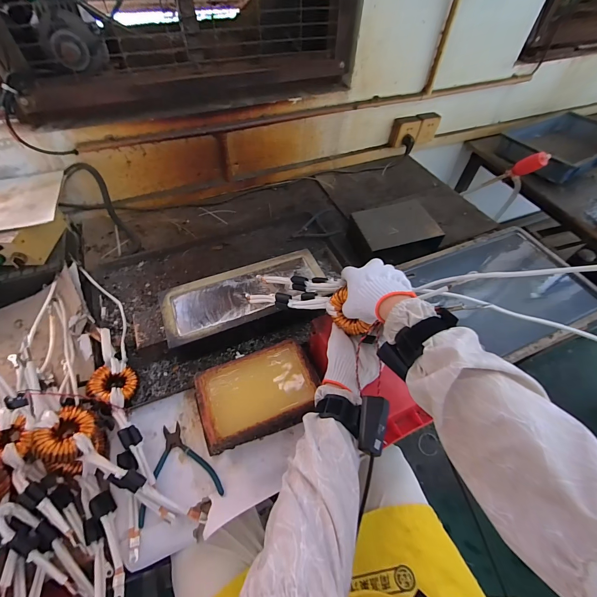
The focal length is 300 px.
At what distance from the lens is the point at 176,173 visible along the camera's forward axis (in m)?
0.90

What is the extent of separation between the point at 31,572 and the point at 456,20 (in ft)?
5.02

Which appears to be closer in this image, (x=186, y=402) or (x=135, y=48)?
(x=186, y=402)

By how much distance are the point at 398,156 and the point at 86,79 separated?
95.1 cm

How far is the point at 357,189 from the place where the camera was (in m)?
1.04

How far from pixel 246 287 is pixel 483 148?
125.1cm

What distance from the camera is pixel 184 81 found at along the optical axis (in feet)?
2.44

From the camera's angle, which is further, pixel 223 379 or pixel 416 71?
pixel 416 71

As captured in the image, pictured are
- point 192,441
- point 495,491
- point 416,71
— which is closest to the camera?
point 495,491

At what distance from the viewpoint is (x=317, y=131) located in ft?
3.21

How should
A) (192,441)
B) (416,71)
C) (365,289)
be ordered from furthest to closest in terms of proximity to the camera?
(416,71) > (192,441) > (365,289)

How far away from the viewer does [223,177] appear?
37.34 inches

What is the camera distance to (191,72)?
73.8 centimetres

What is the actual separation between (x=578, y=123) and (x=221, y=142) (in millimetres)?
1508

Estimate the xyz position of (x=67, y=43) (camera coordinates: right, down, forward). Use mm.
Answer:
(-492, -543, 638)

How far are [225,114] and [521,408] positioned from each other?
2.985ft

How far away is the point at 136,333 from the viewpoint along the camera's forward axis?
0.57 m

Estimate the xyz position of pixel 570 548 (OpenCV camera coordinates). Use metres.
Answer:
(0.177, 0.163, 0.195)

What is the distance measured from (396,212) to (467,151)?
2.551ft

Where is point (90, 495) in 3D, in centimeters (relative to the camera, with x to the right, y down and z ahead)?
(-33.0, 31.2, 47.5)

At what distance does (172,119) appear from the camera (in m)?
0.78

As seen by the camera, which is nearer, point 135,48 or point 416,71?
point 135,48

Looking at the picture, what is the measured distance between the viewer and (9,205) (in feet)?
2.27
